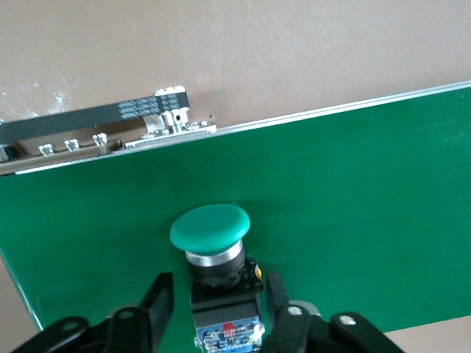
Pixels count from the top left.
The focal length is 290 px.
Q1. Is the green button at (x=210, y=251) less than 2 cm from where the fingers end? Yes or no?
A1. No.

